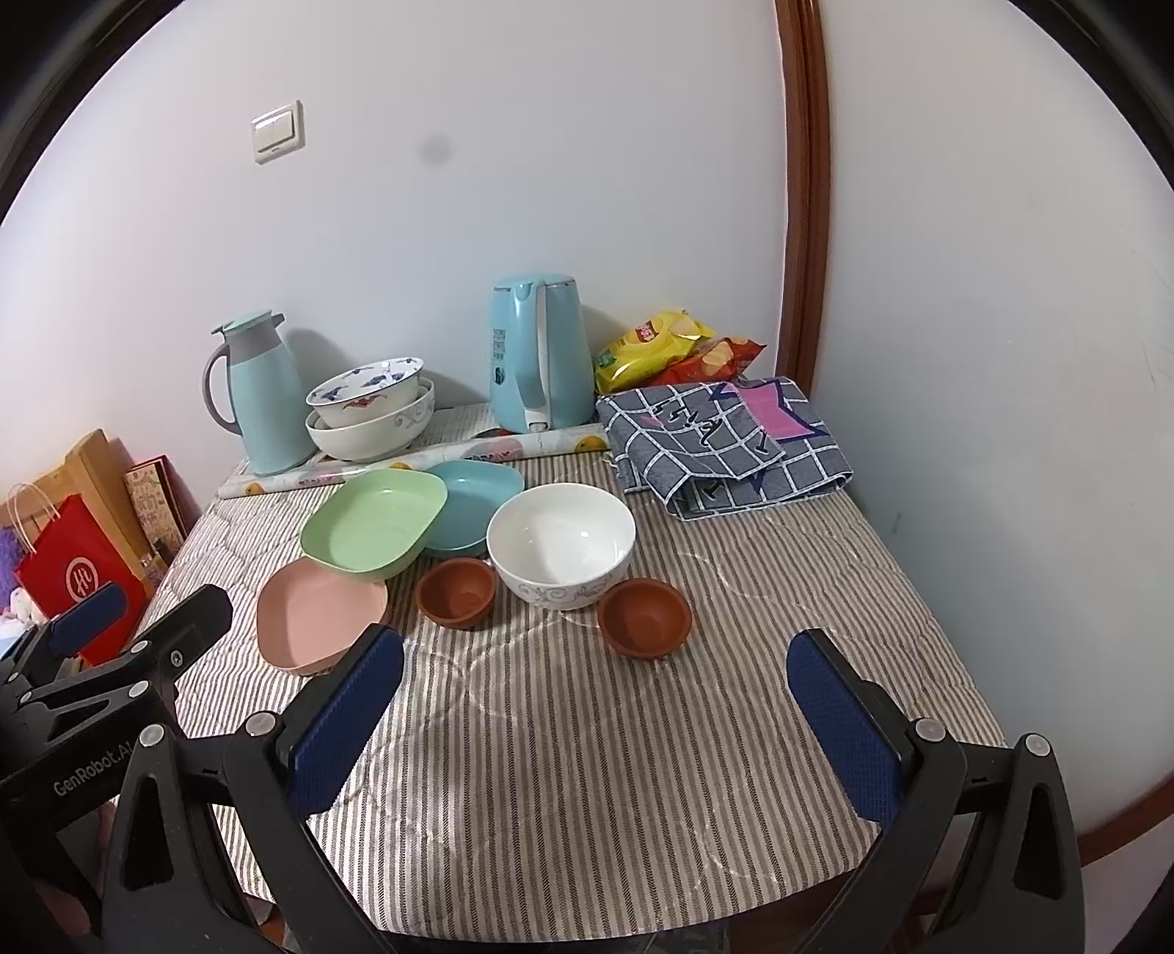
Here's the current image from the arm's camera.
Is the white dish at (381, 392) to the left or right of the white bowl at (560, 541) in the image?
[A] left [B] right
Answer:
A
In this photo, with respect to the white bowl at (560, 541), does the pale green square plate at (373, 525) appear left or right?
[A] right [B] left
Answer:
B
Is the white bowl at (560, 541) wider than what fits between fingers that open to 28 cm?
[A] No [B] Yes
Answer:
A
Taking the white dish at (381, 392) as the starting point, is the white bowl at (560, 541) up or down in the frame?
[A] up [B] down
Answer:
B
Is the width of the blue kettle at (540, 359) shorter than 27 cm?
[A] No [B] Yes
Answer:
B
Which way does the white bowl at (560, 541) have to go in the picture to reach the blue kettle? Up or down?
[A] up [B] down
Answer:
A
